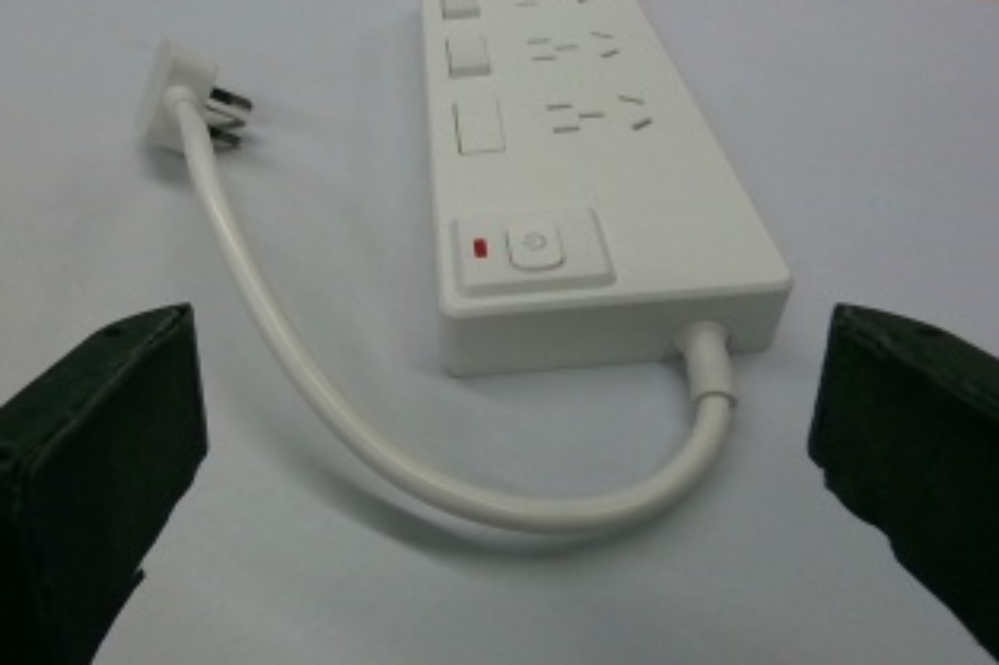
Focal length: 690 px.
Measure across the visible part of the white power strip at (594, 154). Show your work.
True size ≈ 8.3 cm
Opposite edges: (435, 167), (717, 145)
Apparent size = √((717 − 435)² + (167 − 145)²) = 283 px
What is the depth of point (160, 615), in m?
0.142
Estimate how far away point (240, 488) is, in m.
0.162
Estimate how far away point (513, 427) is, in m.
0.169
